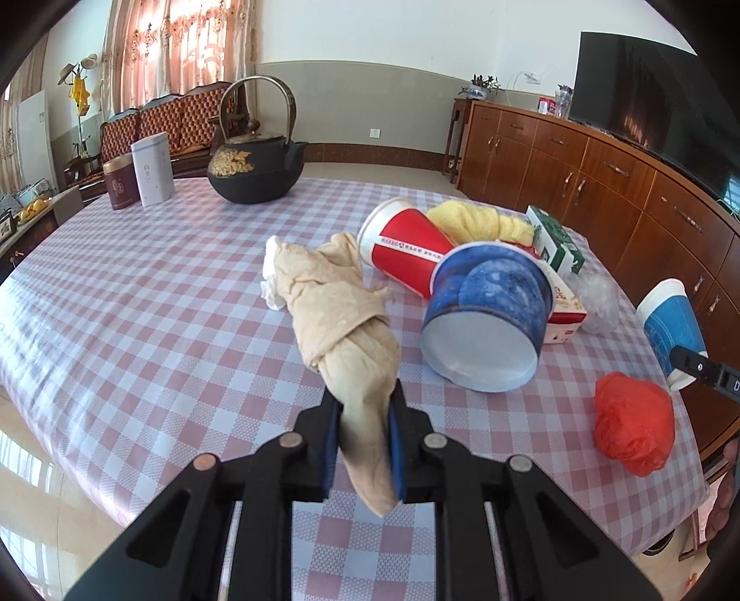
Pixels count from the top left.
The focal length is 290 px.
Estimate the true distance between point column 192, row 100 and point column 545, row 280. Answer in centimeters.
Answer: I'd say 272.2 cm.
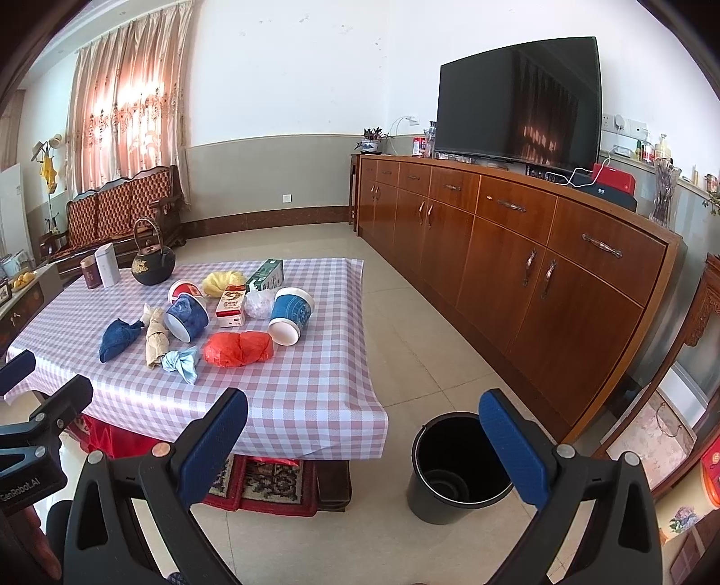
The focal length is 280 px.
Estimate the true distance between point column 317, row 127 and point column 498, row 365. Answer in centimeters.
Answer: I'd say 267.5 cm.
